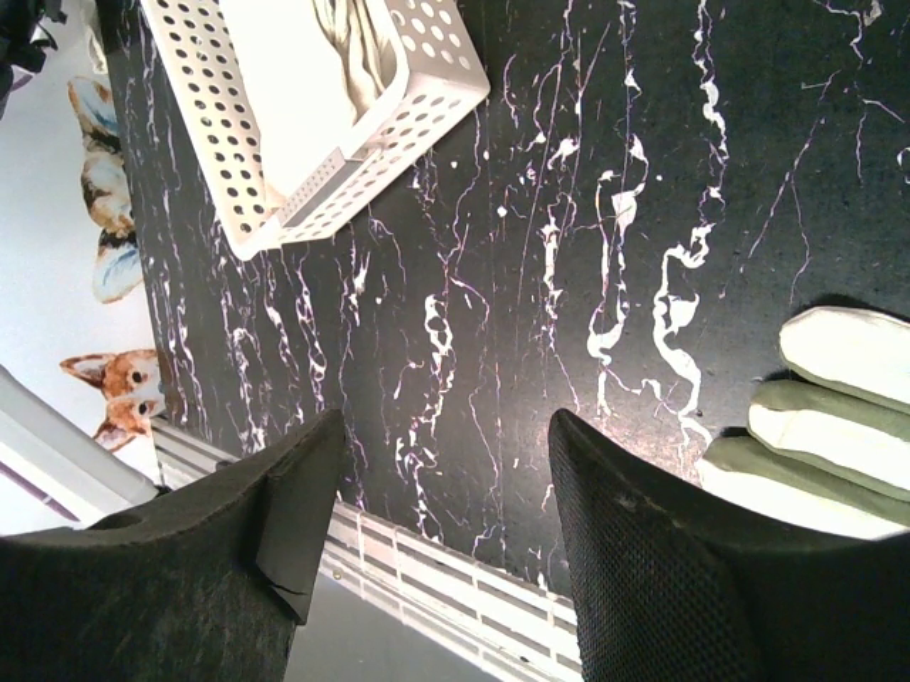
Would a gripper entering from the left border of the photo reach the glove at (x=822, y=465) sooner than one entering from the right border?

no

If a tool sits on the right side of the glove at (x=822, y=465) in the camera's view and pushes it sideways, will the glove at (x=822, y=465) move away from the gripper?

no

